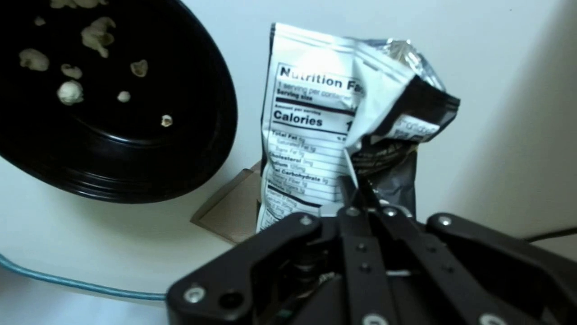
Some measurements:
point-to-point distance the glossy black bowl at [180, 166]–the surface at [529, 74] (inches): 11.1
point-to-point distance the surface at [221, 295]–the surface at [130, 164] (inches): 8.9
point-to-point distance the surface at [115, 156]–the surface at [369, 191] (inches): 8.9
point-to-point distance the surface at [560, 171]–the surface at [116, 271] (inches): 20.2
